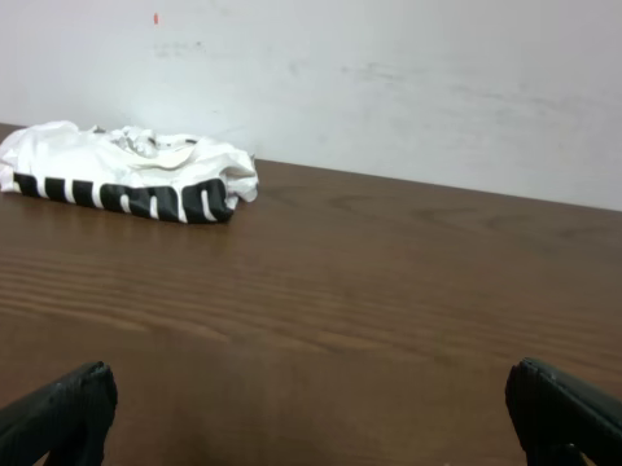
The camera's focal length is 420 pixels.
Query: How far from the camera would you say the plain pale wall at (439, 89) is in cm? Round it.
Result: approx. 56 cm
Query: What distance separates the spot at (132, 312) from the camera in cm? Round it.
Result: approx. 33 cm
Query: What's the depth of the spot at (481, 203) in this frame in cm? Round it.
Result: approx. 60 cm
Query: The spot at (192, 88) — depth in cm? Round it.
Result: approx. 57 cm
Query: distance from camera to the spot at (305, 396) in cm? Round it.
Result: approx. 29 cm
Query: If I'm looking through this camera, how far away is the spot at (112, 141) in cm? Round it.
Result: approx. 50 cm
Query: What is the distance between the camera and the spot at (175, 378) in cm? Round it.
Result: approx. 28 cm
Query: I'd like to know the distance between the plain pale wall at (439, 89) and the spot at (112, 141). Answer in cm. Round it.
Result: approx. 42 cm
